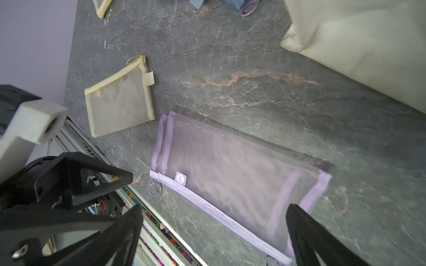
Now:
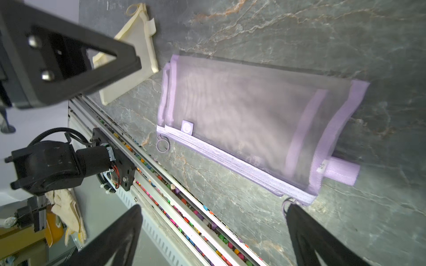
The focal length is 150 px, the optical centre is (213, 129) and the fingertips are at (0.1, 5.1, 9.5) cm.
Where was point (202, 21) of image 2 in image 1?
[198, 86]
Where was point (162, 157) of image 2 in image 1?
[153, 199]
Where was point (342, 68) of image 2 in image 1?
[313, 154]
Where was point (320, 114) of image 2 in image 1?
[297, 188]
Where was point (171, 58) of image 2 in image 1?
[169, 113]
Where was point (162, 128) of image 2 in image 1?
[156, 174]
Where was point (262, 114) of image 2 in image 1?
[250, 180]
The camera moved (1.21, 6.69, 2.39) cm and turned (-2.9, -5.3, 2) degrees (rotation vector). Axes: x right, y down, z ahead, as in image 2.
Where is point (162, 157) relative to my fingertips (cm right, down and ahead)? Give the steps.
Match in image 1: (153, 199)
Lens distortion: small, but non-square pixels can throw off triangulation
Estimated depth ≈ 28.8 cm
Right of the camera ≈ -9.9 cm
Down from the camera ≈ 5.1 cm
Offset = (right, down, depth) - fingertips = (-9.9, 5.1, 28.8) - (0.1, 5.1, 9.5) = (-10.0, 0.0, 19.3) cm
Would the fingertips close on that exact spot? no
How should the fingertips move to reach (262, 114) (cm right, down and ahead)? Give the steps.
Match in image 1: (250, 180)
Lens distortion: small, but non-square pixels can throw off triangulation
Estimated depth ≈ 17.9 cm
Right of the camera ≈ 5.8 cm
Down from the camera ≈ -1.6 cm
Offset = (right, down, depth) - fingertips = (5.8, -1.6, 17.9) - (0.1, 5.1, 9.5) = (5.7, -6.7, 8.4) cm
Would the fingertips close on that exact spot? no
